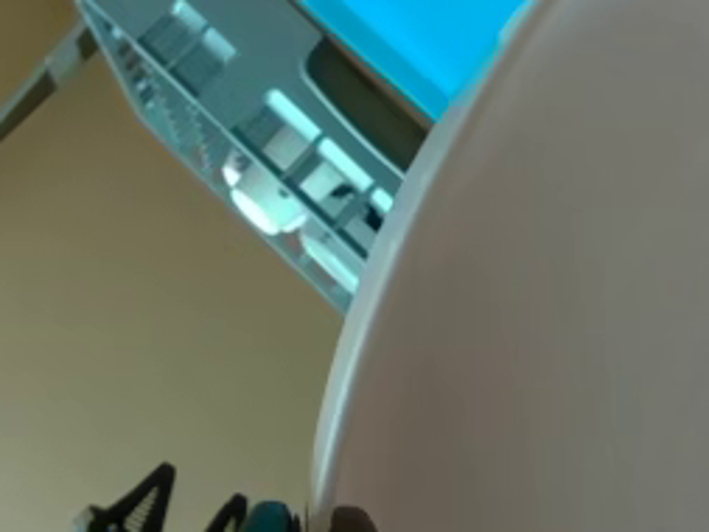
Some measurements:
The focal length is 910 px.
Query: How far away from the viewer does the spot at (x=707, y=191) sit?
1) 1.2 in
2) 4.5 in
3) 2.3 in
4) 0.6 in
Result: 2
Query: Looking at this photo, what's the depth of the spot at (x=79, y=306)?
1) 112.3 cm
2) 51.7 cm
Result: 1
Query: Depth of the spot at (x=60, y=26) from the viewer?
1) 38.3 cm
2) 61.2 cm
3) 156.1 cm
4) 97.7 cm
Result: 4
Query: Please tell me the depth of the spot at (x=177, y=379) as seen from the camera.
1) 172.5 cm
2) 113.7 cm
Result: 2
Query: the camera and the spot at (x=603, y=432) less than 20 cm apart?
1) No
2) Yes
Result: 2
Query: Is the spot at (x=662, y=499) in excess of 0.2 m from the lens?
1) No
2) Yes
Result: 1
